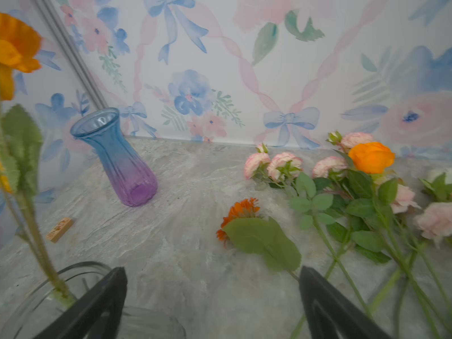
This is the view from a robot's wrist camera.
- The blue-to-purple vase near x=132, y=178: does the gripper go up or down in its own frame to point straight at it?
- down
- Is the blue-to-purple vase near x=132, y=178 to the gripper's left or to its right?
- left
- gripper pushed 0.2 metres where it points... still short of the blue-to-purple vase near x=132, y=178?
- yes
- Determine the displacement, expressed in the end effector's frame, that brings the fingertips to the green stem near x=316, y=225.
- right by 0.21 metres; down by 0.18 metres; forward by 0.24 metres
